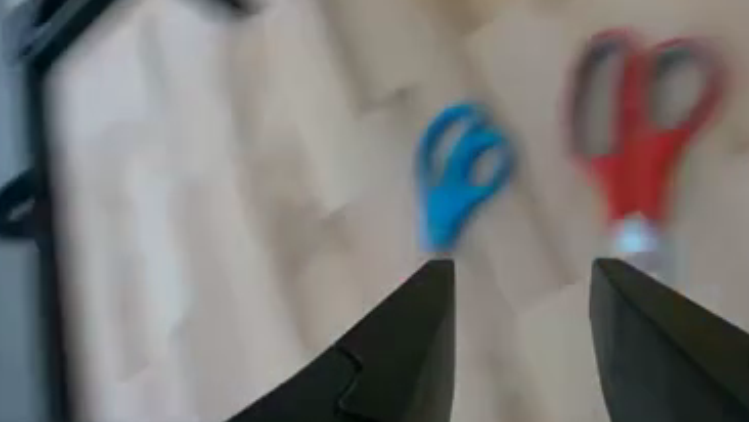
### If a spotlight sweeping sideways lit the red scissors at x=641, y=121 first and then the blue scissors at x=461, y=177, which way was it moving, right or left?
Left

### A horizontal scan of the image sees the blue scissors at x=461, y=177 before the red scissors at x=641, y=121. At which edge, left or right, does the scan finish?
Right

